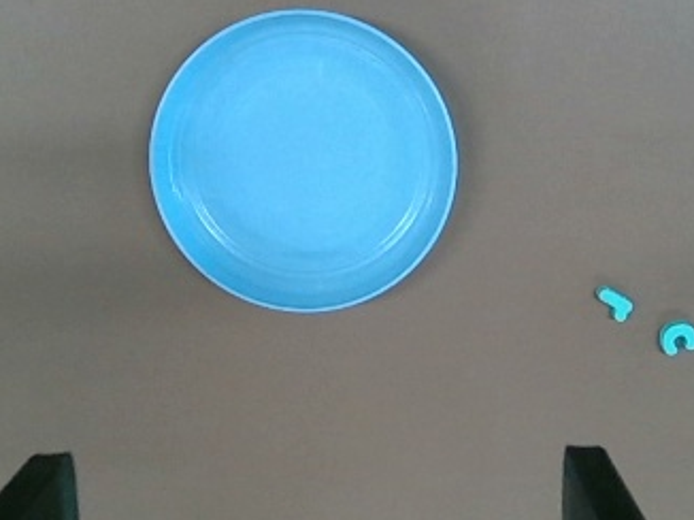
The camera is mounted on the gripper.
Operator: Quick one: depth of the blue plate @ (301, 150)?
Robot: I'd estimate 21.6 inches.
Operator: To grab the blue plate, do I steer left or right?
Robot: Left, as far as I can tell.
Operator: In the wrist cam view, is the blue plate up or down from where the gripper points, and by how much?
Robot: Looks like 1.3 inches up.
